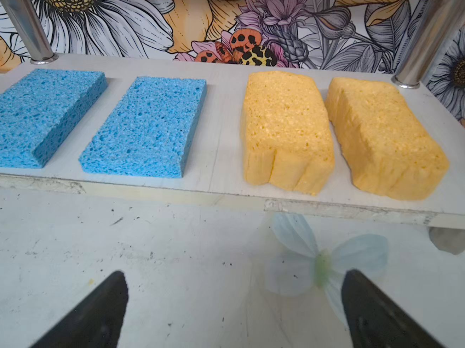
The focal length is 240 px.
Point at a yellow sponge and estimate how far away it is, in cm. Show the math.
Position in the image: (287, 141)
Edge pixels: (241, 136), (330, 130)
Size in pixels = √((330 − 241)² + (136 − 130)²) = 89 px
True size ≈ 6.3 cm
Distance = focal length × true size ÷ size in pixels = 240 × 6.3 ÷ 89 = 17.0 cm
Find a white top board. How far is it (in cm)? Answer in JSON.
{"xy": [212, 183], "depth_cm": 17.5}
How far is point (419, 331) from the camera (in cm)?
6.3
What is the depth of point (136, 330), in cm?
16.7
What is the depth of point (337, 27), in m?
0.391
